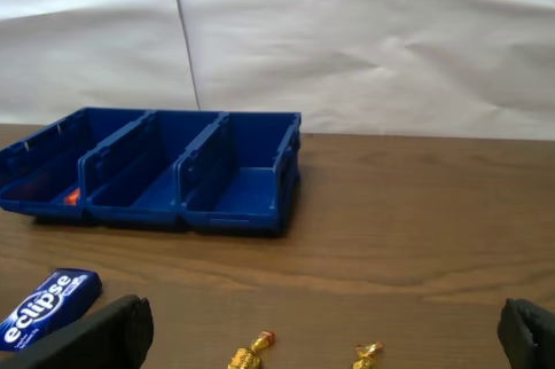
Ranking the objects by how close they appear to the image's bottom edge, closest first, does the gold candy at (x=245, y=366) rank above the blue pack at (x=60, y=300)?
yes

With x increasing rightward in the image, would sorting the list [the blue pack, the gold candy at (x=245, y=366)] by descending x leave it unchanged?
no

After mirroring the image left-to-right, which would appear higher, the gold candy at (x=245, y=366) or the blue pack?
the blue pack

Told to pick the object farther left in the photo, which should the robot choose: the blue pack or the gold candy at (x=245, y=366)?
the blue pack

